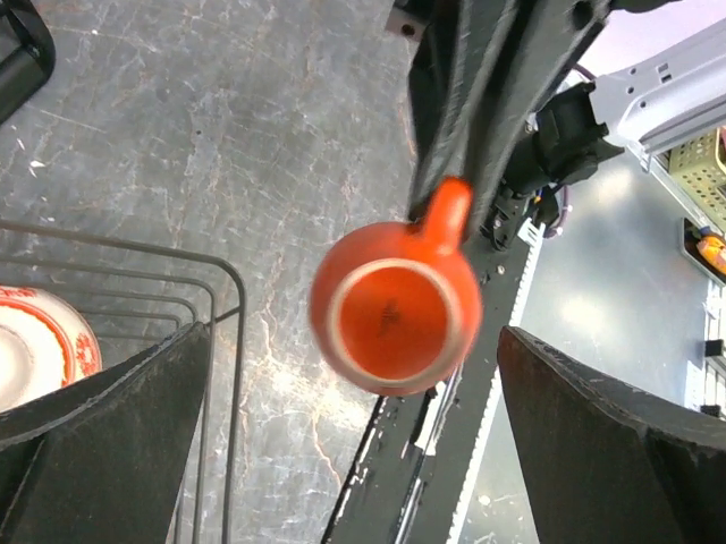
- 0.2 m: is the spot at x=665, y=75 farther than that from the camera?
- Yep.
